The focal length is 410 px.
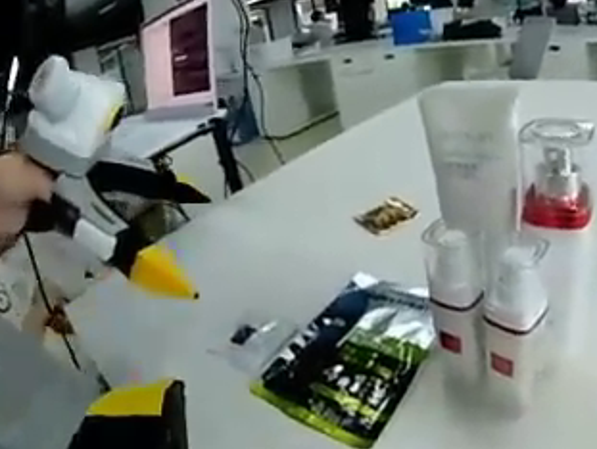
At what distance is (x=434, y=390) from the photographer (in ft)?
0.820

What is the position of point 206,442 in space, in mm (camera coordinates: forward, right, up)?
(269, -78, -161)

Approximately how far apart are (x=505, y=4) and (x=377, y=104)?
10.234 feet

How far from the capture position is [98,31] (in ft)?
14.982

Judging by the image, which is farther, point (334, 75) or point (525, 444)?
point (334, 75)

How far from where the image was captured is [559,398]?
202 mm

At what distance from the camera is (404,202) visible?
1.682ft

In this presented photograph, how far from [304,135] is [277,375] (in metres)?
3.673

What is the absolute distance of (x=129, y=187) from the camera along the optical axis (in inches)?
13.20

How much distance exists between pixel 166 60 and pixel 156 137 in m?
0.209

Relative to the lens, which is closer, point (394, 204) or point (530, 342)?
point (530, 342)

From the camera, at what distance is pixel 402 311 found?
12.85 inches

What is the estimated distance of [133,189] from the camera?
33.8cm

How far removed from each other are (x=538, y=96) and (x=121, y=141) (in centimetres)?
95.7

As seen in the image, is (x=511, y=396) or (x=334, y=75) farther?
(x=334, y=75)

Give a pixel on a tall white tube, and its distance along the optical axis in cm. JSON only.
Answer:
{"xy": [475, 164], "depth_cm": 20.5}

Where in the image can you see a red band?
(557, 210)

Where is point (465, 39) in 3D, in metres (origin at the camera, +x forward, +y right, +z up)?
(2.343, 1.065, 1.253)

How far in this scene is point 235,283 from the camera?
461 mm
